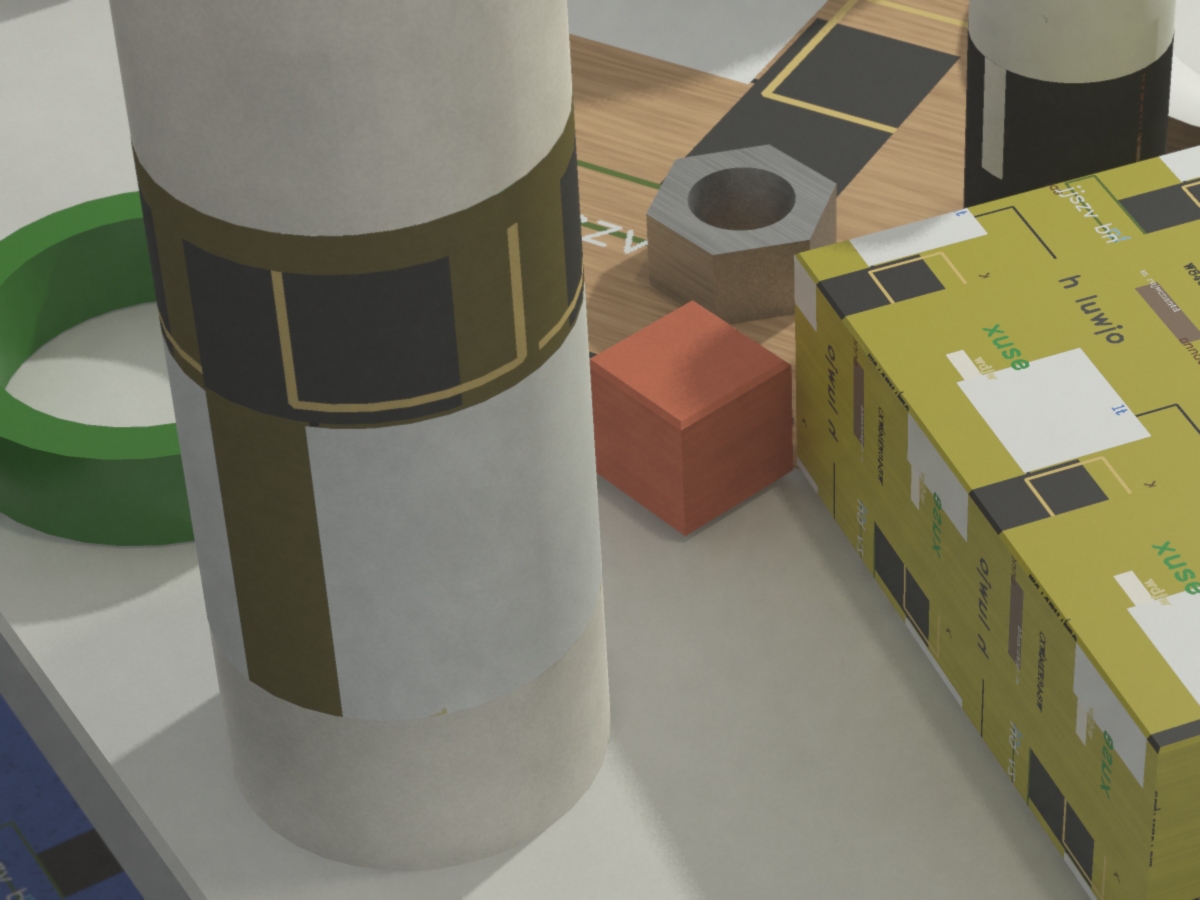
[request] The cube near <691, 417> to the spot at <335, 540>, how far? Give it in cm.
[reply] Looks like 12.5cm.
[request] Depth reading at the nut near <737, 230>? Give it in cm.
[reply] About 81.2cm from the camera.
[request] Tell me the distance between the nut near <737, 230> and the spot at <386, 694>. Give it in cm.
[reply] It's about 21.4cm.
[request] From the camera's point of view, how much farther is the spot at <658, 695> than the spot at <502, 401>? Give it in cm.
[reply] Around 9.7cm deeper.
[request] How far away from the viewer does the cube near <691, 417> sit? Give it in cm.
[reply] Roughly 71.5cm from the viewpoint.
